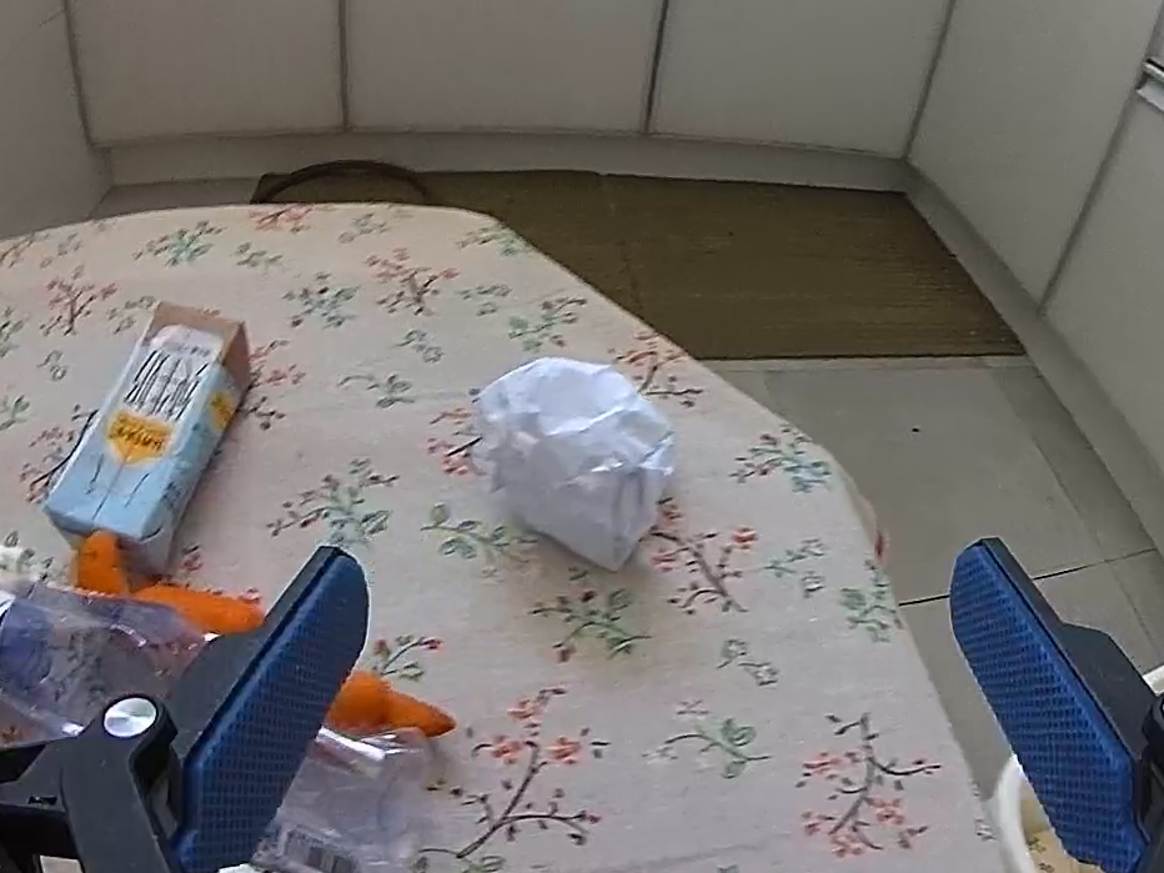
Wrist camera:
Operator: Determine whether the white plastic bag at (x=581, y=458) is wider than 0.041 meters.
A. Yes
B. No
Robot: A
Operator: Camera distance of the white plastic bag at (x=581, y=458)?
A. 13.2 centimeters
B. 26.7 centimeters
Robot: B
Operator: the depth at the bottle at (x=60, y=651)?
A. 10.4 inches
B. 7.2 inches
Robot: B
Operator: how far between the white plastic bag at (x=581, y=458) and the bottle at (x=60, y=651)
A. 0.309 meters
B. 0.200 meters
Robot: B
